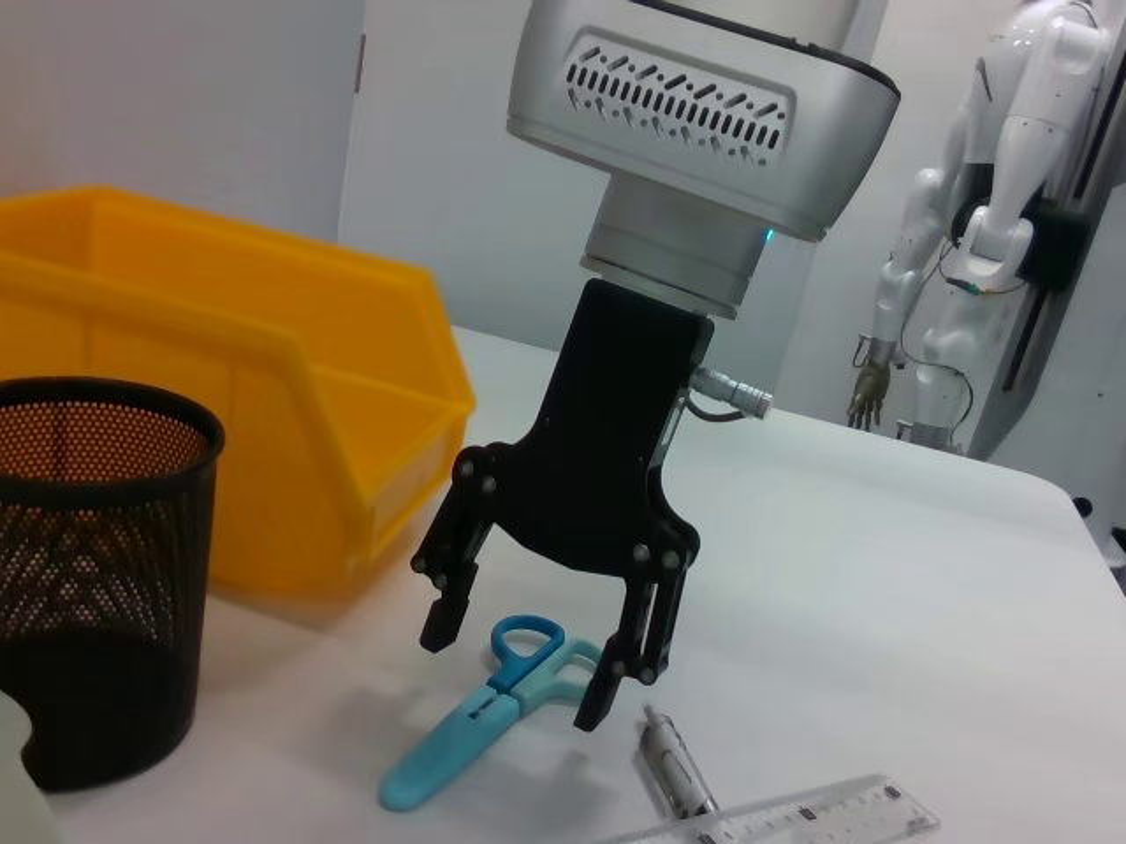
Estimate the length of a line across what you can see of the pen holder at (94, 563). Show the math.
Actual size ≈ 12.8 cm
Edges: (112, 380), (112, 783)
Size in pixels = 783 - 380 = 403 px
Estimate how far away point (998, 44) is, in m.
1.756
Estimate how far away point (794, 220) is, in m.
0.277
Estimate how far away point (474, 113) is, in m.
0.852
